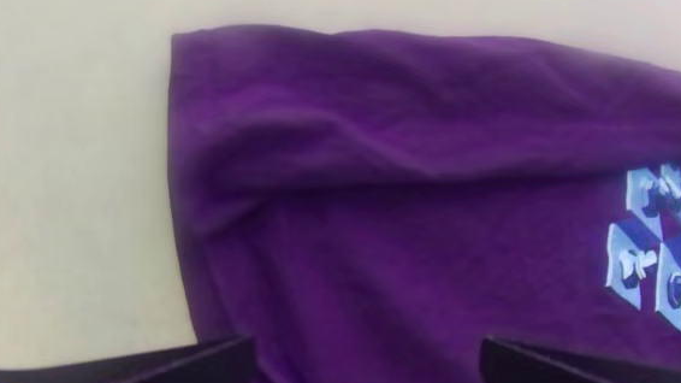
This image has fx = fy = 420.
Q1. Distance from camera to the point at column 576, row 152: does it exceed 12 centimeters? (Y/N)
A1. Y

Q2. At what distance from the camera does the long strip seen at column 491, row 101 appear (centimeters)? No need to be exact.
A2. approx. 25 centimeters

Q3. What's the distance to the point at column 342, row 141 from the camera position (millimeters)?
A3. approx. 209 millimeters

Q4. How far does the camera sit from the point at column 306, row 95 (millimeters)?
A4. approx. 219 millimeters

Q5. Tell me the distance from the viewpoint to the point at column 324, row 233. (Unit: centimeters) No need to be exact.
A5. approx. 21 centimeters

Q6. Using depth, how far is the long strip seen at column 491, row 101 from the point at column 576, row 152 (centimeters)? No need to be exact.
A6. approx. 7 centimeters

